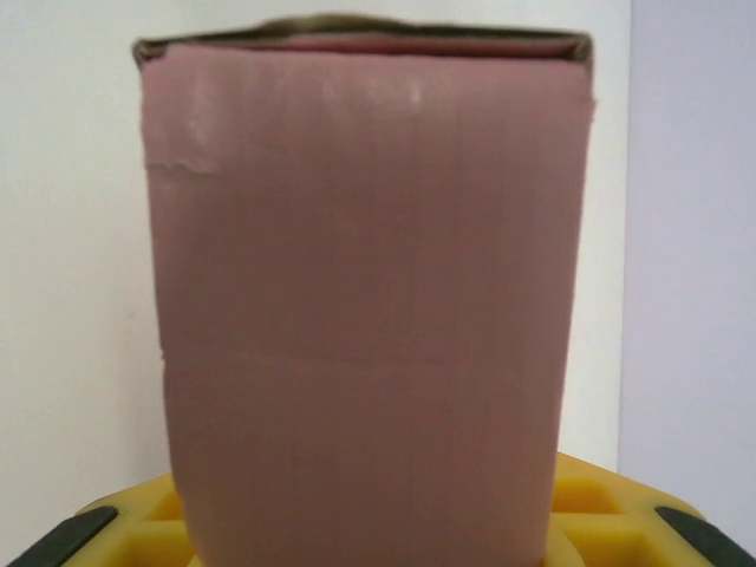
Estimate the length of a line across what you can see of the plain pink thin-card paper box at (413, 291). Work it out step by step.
Actual size ≈ 4.4 cm
Edge pixels: (157, 291), (572, 291)
Apparent size = 572 - 157 = 415 px
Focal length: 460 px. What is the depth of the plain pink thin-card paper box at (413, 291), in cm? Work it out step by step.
Distance from the camera = focal length * actual size / apparent size = 460 * 4.4 / 415 = 4.9 cm
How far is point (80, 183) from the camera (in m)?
0.133
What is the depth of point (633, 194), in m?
0.437
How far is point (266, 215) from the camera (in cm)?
4.6
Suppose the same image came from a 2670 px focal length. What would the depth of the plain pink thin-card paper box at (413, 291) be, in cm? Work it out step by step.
Distance from the camera = focal length * actual size / apparent size = 2670 * 4.4 / 415 = 28.3 cm
